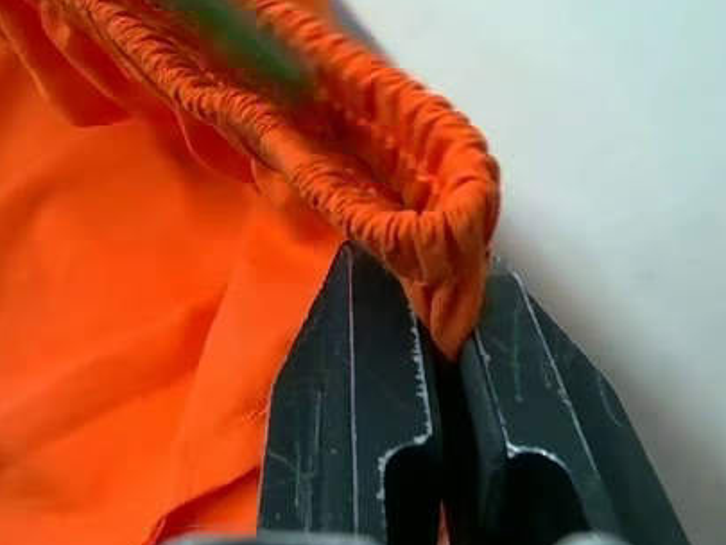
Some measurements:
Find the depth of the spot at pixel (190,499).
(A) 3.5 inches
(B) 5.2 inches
B
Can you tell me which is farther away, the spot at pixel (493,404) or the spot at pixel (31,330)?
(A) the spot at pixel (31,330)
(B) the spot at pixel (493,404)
A
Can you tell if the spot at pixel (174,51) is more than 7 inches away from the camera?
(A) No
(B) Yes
A
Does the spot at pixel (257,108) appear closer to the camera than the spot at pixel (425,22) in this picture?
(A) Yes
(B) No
A
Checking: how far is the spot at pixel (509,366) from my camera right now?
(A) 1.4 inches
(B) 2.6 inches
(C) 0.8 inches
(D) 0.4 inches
B
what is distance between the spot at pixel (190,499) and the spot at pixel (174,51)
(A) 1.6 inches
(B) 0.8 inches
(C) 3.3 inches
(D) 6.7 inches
C
